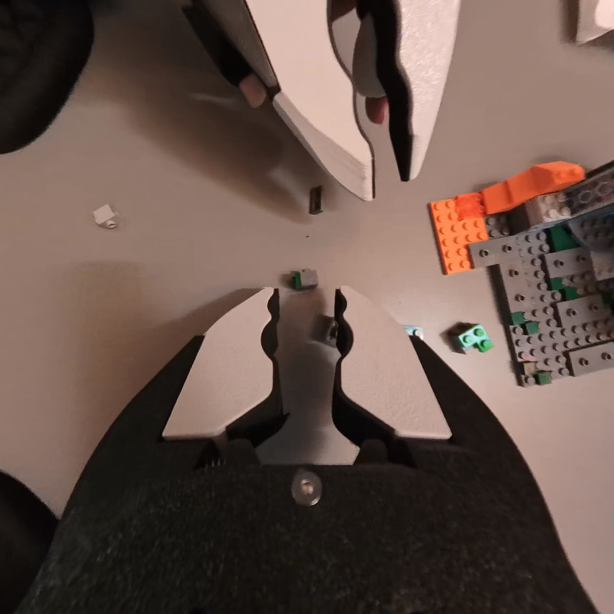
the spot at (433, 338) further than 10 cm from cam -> Yes
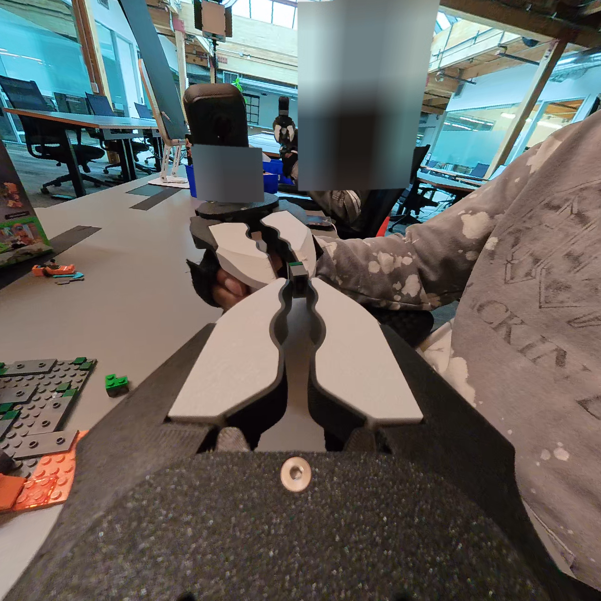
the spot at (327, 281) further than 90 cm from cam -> No
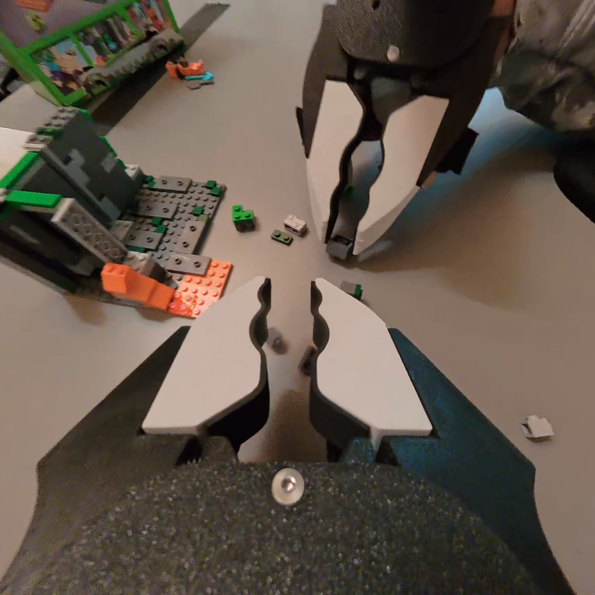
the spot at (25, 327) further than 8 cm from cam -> Yes
